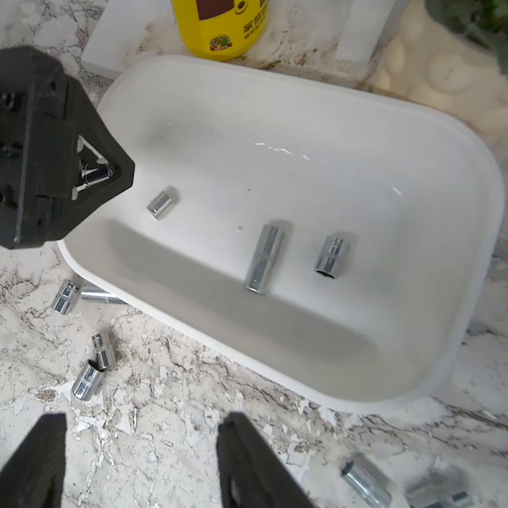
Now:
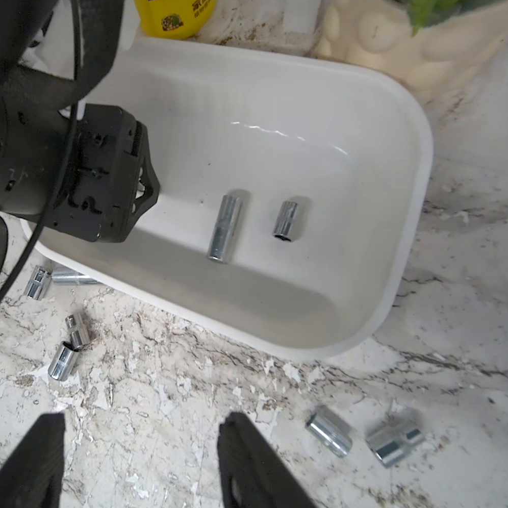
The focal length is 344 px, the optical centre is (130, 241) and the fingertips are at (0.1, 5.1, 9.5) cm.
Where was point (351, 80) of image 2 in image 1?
[414, 119]
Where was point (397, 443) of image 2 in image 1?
[442, 504]
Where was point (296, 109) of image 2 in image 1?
[348, 143]
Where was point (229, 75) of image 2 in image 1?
[275, 101]
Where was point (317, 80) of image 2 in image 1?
[375, 116]
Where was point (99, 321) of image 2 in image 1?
[126, 342]
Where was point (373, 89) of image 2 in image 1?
[438, 130]
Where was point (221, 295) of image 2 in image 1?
[255, 327]
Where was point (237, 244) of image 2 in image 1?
[276, 276]
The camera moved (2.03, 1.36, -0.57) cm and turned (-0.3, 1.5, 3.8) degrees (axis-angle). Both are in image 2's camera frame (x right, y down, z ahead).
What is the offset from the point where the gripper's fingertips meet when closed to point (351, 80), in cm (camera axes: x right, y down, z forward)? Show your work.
Match in image 1: (414, 119)
Lens distortion: small
Without the rotation = (414, 119) rotated by (0.3, -1.5, -3.8) degrees = (391, 102)
Shift in x = 391 − 351 = 40 px
Pixels from centre = 391 − 130 = 261 px
Depth = (focal length × move right − pixels from centre × move ahead) / shift = (344 × 2.03 − 261 × (-0.57)) / 40 = (698.32 − (-148.77)) / 40 = 847.09 / 40 = 21.2 cm
Right of the camera ≈ 13.6 cm
Down from the camera ≈ -9.3 cm
Offset = (right, down, depth) − fingertips = (13.6, -9.3, 21.2) − (0.1, 5.1, 9.5) = (13.5, -14.4, 11.7) cm
If I closed now, would that point be between the fingertips? no
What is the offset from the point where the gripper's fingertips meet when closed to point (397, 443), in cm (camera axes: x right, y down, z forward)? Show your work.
Match in image 1: (442, 504)
Lens distortion: small
Without the rotation = (442, 504) rotated by (0.3, -1.5, -3.8) degrees = (441, 475)
Shift in x = 441 − 397 = 44 px
Pixels from centre = 441 − 130 = 311 px
Depth = (focal length × move right − pixels from centre × move ahead) / shift = (344 × 2.03 − 311 × (-0.57)) / 44 = (698.32 − (-177.27)) / 44 = 875.59 / 44 = 19.9 cm
Right of the camera ≈ 15.5 cm
Down from the camera ≈ 10.9 cm
Offset = (right, down, depth) − fingertips = (15.5, 10.9, 19.9) − (0.1, 5.1, 9.5) = (15.4, 5.8, 10.4) cm
If I closed now, would that point be between the fingertips? no
